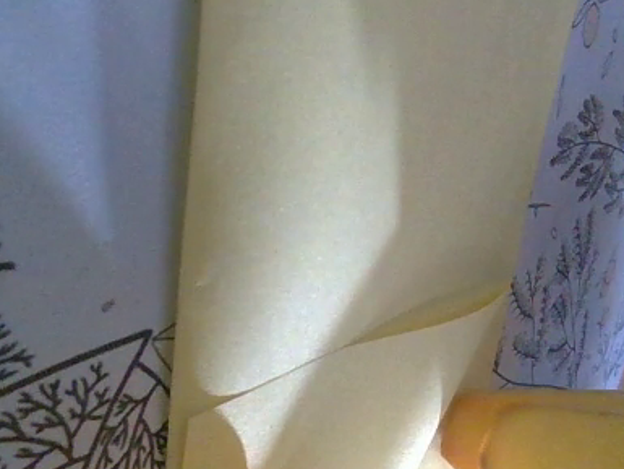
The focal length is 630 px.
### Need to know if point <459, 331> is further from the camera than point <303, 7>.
Yes

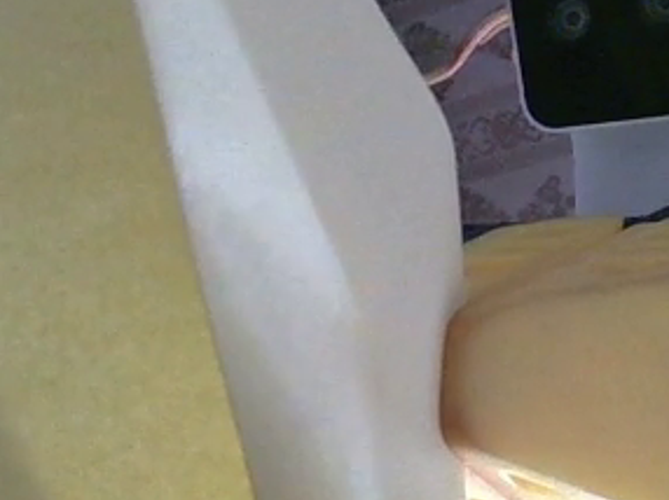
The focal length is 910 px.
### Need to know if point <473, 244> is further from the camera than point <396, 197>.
Yes

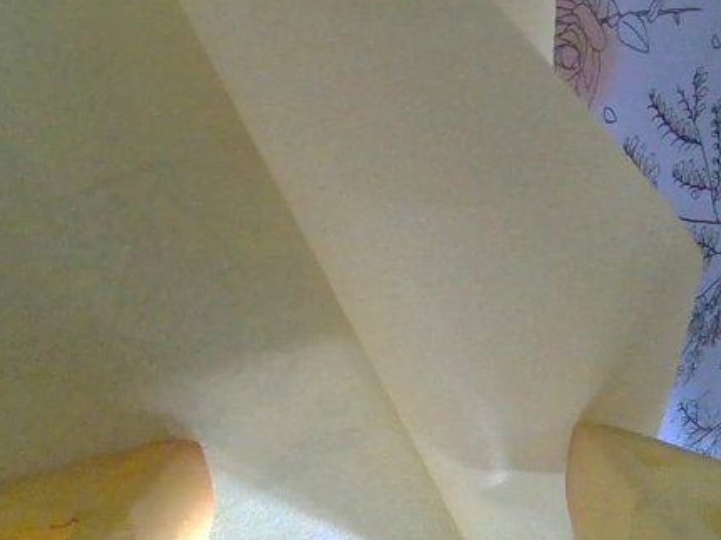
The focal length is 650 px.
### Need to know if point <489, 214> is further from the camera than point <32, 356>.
Yes

